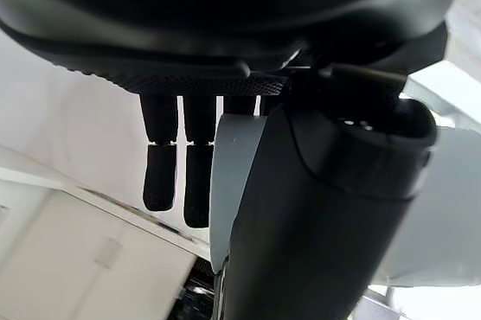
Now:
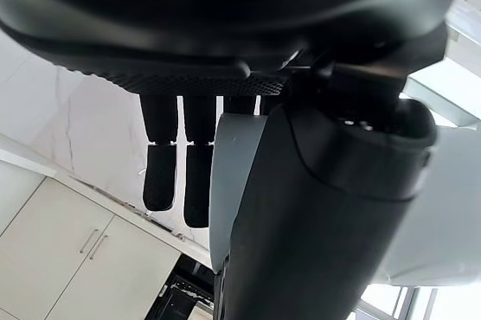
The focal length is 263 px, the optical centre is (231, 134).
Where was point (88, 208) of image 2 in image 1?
[100, 217]
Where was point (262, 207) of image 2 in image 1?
on the gripper
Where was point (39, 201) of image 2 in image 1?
[48, 213]
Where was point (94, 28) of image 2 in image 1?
on the gripper
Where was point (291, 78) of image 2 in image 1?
on the gripper
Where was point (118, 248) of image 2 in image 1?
[133, 256]
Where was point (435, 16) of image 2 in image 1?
on the gripper
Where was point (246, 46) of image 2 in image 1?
on the gripper
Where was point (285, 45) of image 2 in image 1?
on the gripper
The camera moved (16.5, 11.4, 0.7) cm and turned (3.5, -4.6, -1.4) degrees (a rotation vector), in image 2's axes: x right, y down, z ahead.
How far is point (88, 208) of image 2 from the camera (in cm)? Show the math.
Match in image 1: (100, 217)
Lens distortion: small
Corrected for the turn = (100, 217) rotated by (-3.5, 4.6, 1.4) degrees = (121, 229)
Parallax in x = 121 − 88 = 33 px
Pixels from centre = 121 − 231 = -110 px
Depth = (focal length × move right − pixels from centre × move ahead) ÷ parallax = (263 × 16.5 − (-110) × 0.7) ÷ 33 = (4339.5 − (-77)) ÷ 33 = 4416.5 ÷ 33 = 133.8 cm
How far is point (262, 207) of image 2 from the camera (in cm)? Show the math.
Match in image 1: it moves with the camera, so can't triangulate
Estimated depth ≈ 8.2 cm
